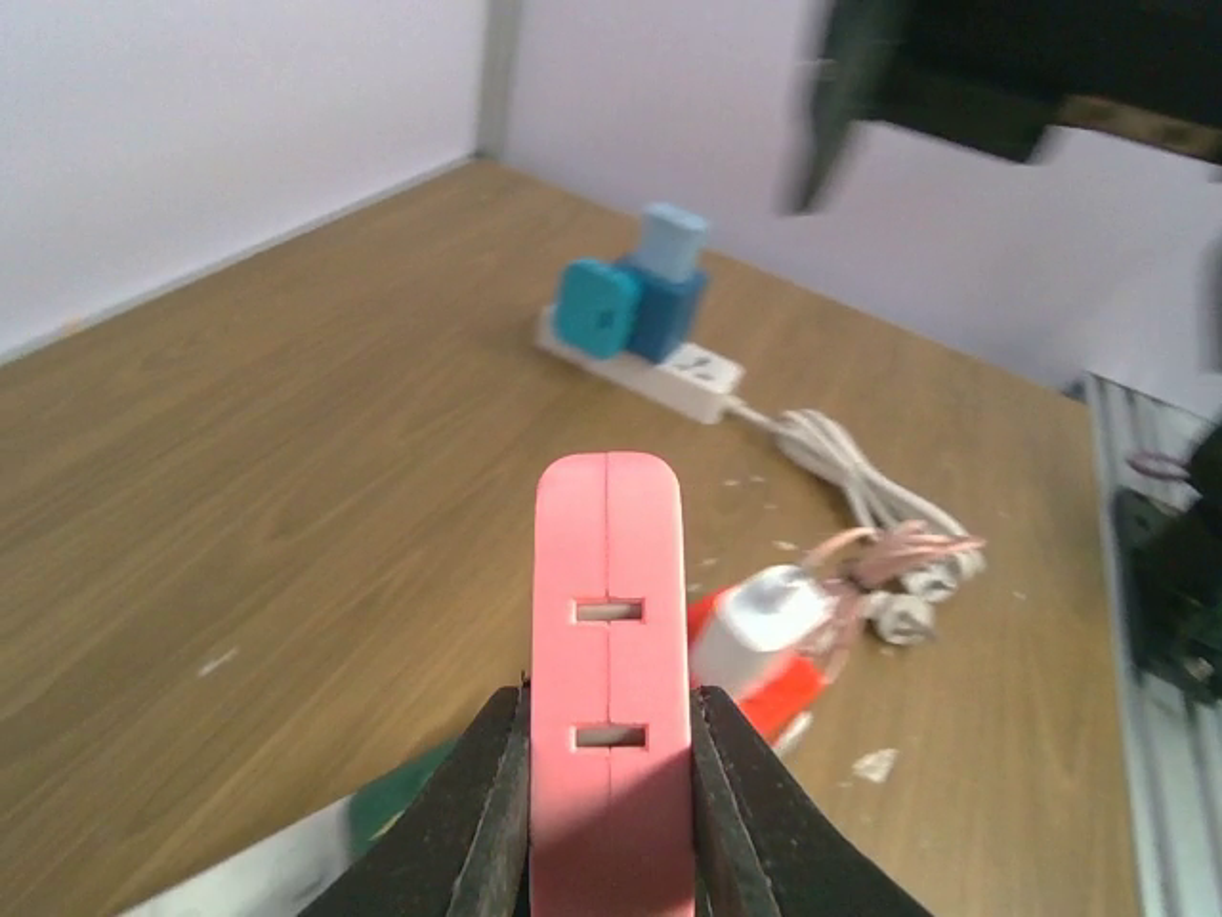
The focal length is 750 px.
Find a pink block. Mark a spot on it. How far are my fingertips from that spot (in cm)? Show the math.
Where the fingertips would meet: pixel (614, 735), depth ≈ 9.5 cm
Pink block: pixel (613, 803), depth ≈ 7.3 cm
Forward = object depth − fingertip depth = 7.3 − 9.5 = -2.2 cm
Right of the fingertips ≈ 0.0 cm
Down from the fingertips ≈ -0.1 cm
Distance = √(forward² + right² + down²) = √((-2.2)² + 0.0² + (-0.1)²) = 2.2 cm
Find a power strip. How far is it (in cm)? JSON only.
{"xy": [697, 381], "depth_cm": 56.0}
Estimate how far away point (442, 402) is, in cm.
52.9
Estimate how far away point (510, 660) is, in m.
0.387
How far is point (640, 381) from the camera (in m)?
0.578
